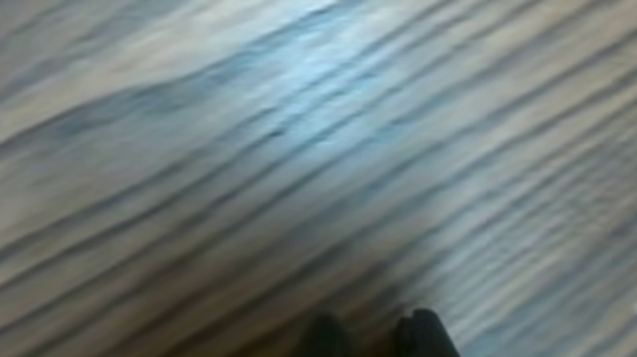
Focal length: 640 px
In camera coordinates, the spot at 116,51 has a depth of 10.4 centimetres.
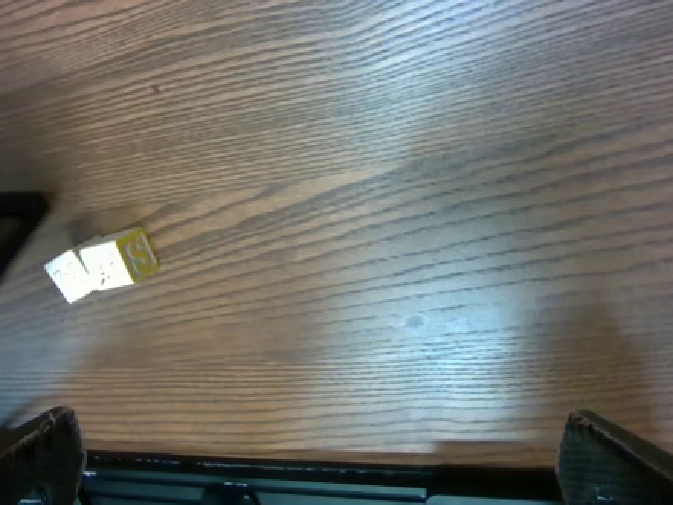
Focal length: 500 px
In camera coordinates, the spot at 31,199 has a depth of 31.3 centimetres.
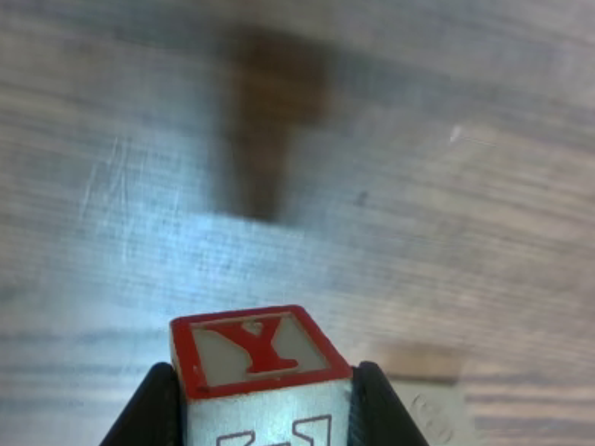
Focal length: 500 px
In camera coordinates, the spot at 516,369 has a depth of 17.6 centimetres.
